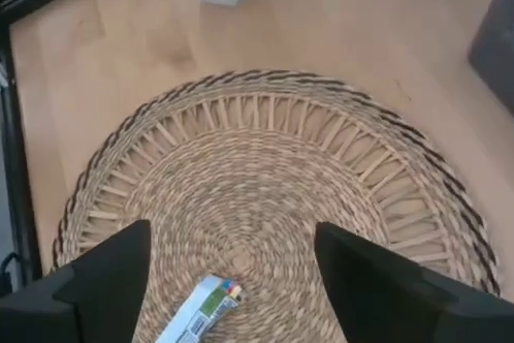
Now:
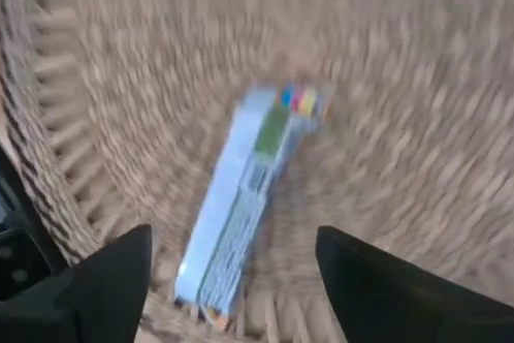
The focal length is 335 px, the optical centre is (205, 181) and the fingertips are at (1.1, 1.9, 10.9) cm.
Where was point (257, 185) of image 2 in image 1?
[195, 330]
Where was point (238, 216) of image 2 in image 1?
out of view
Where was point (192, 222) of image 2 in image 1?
out of view
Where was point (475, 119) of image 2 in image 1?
[315, 329]
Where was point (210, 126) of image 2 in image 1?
[181, 285]
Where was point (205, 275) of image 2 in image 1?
out of view
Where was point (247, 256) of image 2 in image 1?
out of view
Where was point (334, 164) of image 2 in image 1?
[243, 330]
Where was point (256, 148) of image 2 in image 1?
[201, 308]
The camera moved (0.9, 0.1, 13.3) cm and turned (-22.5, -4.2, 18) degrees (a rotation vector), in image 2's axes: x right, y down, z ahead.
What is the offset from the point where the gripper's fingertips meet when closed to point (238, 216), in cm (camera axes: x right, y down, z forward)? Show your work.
In image 1: out of view, so can't triangulate
Depth by eye: about 16.1 cm
Right of the camera = (x - centre x) * depth / focal length = (238 - 205) * 16.1 / 335 = 1.6 cm
Down from the camera = (y - centre y) * depth / focal length = (216 - 181) * 16.1 / 335 = 1.7 cm
From the fingertips = (right, down, depth) - fingertips = (1.6, 1.7, 16.1) - (1.1, 1.9, 10.9) = (0.5, -0.2, 5.2) cm
Would closing now pinch that exact spot? no
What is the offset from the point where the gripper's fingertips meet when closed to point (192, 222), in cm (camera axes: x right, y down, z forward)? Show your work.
In image 1: out of view, so can't triangulate
Depth by eye: about 19.2 cm
Right of the camera = (x - centre x) * depth / focal length = (192 - 205) * 19.2 / 335 = -0.7 cm
Down from the camera = (y - centre y) * depth / focal length = (222 - 181) * 19.2 / 335 = 2.3 cm
From the fingertips = (right, down, depth) - fingertips = (-0.7, 2.3, 19.2) - (1.1, 1.9, 10.9) = (-1.8, 0.4, 8.3) cm
Would closing now pinch that exact spot? no
